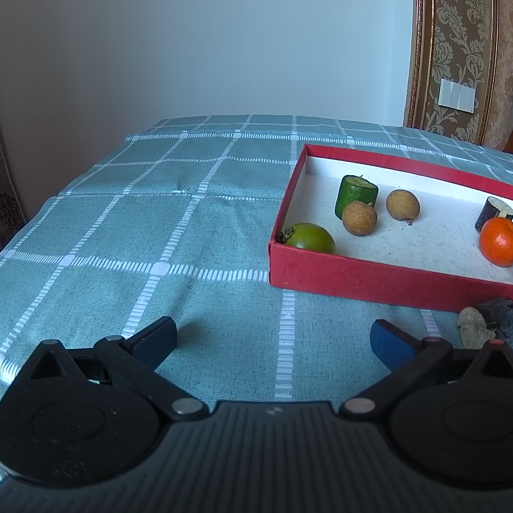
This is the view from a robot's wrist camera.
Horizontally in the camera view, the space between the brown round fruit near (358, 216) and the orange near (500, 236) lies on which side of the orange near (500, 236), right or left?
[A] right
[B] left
B
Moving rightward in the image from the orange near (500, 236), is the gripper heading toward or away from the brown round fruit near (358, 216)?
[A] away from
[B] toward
A
